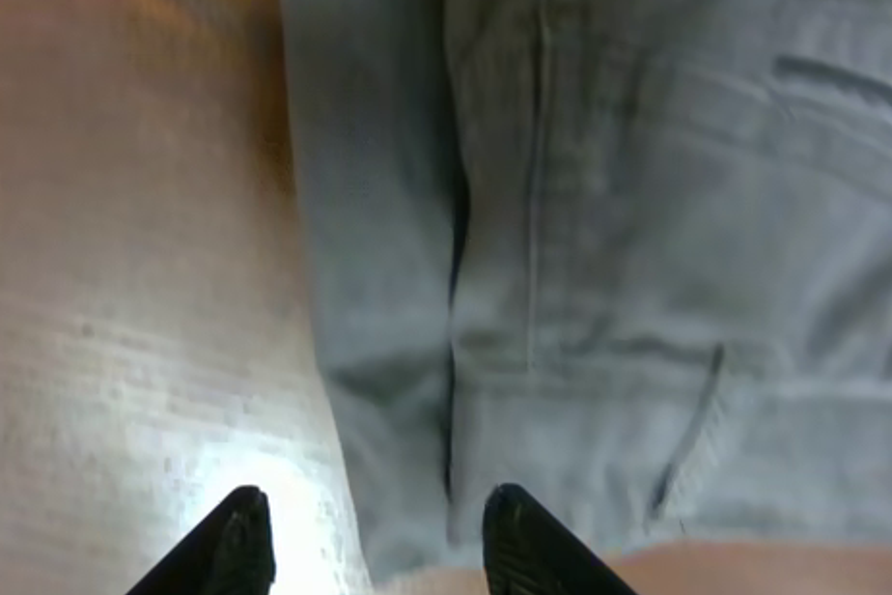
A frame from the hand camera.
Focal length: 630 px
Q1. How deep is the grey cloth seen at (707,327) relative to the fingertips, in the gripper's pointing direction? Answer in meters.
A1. 0.08 m.

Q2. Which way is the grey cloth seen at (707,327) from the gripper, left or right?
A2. Right.

